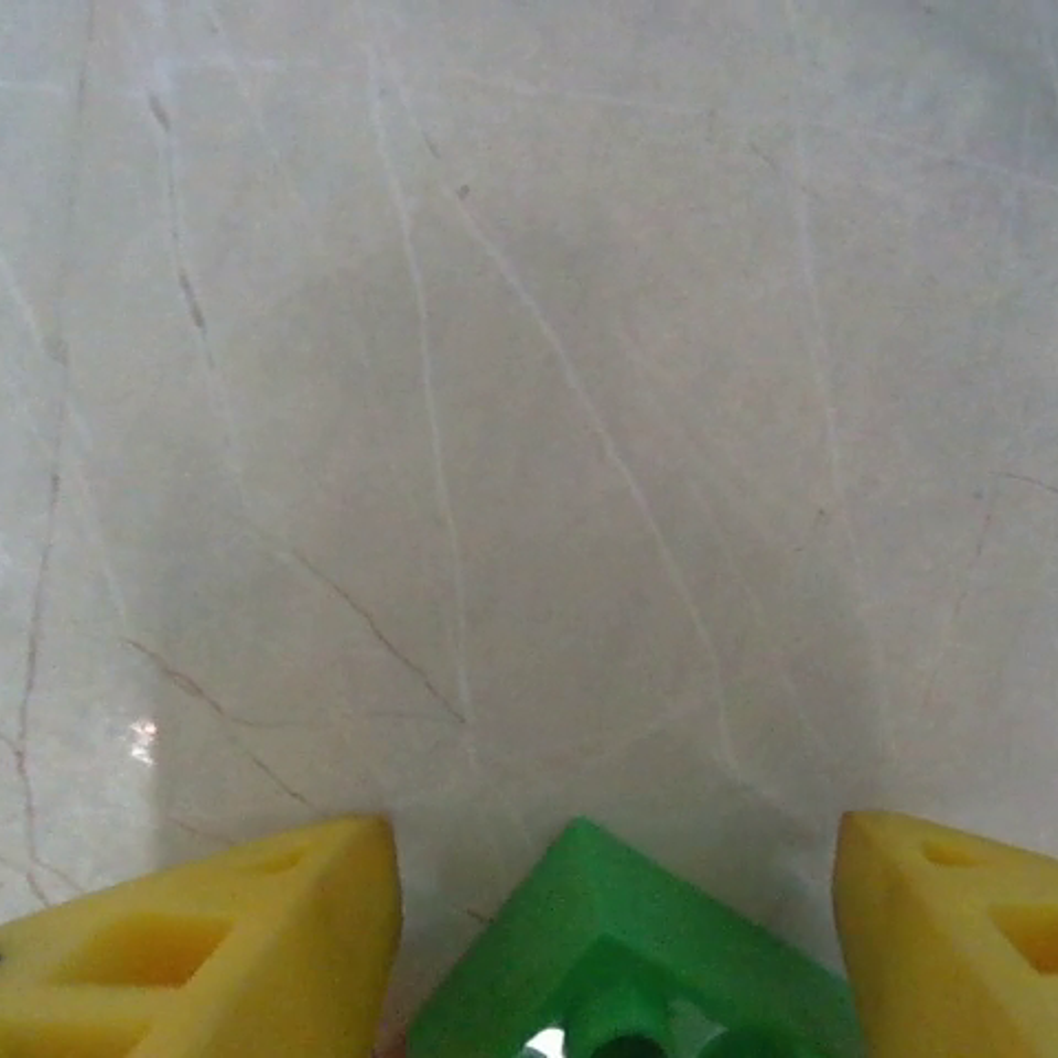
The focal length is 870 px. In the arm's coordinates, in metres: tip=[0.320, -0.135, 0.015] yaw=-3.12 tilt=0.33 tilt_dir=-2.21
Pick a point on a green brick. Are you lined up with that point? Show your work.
Green brick: pixel (629, 970)
Where the gripper would land: (612, 859)
Error right in the image ~ -0.003 m
Error up in the image ~ 0.000 m
Image right, in the arm's axes = (cos(yaw), sin(yaw)) = (cos(-3.12), sin(-3.12)) = (-1.000, -0.022)
Image up, in the arm's axes = (-sin(yaw), cos(yaw)) = (0.022, -1.000)
Move = error right * image right + error up * image up = -0.003 * (-1.000, -0.022) + 0.000 * (0.022, -1.000) = (0.003, 0.000) m
Goal = tip + move = (0.320, -0.135) + (0.003, 0.000) = (0.323, -0.135) m
Distance to move = sqrt(0.003**2 + 0.000**2) = 0.003 m
Lined up (within 0.02 m)? 0.003 < 0.02, so yes
